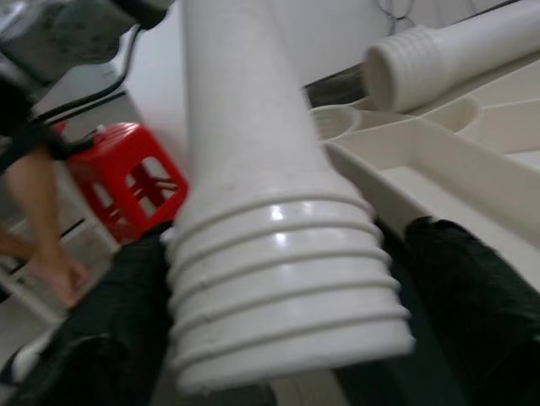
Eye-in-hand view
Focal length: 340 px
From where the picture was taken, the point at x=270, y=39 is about 11.4cm away.
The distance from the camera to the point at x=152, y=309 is 7.0cm.
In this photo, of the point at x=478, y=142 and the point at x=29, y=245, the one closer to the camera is the point at x=478, y=142.
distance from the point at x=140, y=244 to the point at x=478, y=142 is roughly 21.6cm
